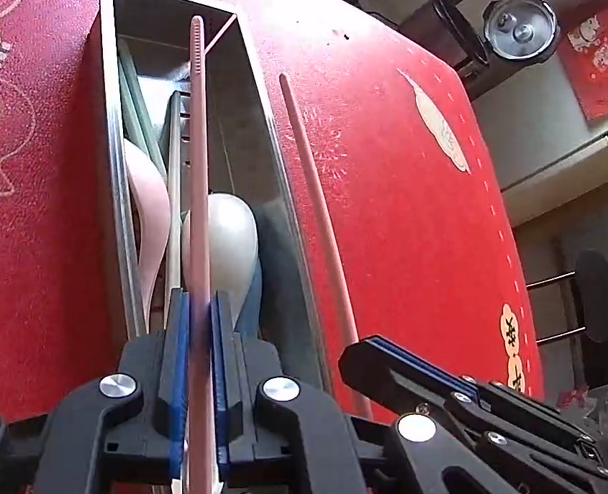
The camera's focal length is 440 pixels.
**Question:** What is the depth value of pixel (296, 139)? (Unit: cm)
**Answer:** 28.9 centimeters

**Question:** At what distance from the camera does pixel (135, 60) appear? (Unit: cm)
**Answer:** 23.1 centimeters

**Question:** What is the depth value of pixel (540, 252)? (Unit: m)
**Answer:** 2.204 meters

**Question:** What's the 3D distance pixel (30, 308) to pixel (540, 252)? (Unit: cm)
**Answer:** 249.4 centimeters

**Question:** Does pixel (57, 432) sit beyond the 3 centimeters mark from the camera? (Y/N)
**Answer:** Y

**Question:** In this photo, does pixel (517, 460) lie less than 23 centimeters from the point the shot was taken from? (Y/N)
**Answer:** Y

